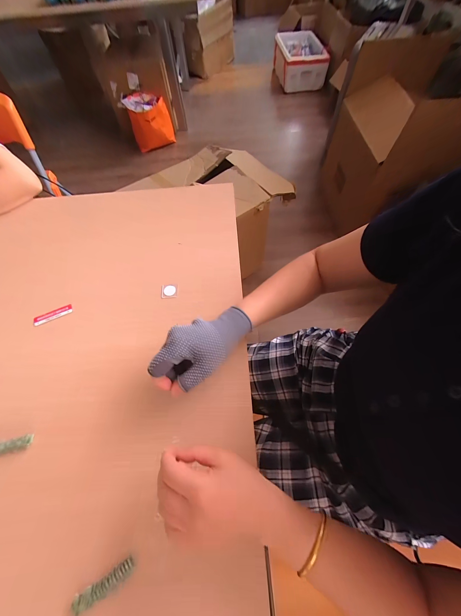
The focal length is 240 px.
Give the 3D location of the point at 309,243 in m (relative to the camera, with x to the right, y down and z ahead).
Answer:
(0.470, -0.385, 1.414)

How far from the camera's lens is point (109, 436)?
35.0 cm

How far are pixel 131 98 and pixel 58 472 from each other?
7.240ft

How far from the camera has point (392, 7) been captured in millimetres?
1489

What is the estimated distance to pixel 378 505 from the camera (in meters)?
0.362

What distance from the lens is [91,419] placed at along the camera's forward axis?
1.193 ft

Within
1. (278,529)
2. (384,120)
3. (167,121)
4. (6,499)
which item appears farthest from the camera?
(167,121)

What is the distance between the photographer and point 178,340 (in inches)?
11.61

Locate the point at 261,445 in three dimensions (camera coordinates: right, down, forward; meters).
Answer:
(0.063, 0.282, 0.486)

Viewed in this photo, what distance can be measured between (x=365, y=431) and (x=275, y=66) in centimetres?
266.9

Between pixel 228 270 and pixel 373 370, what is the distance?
32.0 centimetres

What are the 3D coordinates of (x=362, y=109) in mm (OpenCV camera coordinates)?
(609, -914, 1094)

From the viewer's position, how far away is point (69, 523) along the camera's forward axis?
0.305 meters

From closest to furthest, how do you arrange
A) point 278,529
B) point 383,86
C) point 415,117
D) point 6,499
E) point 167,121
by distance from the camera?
point 278,529 → point 6,499 → point 415,117 → point 383,86 → point 167,121

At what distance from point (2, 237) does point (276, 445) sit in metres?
0.779

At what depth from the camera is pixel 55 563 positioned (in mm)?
288

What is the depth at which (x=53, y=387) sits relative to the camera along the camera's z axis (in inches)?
15.29

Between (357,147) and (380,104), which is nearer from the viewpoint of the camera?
(380,104)

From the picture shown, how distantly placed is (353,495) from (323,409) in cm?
13.3

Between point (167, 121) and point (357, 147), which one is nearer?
point (357, 147)

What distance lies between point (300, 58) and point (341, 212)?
1580 mm

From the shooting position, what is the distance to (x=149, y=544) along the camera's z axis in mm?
290
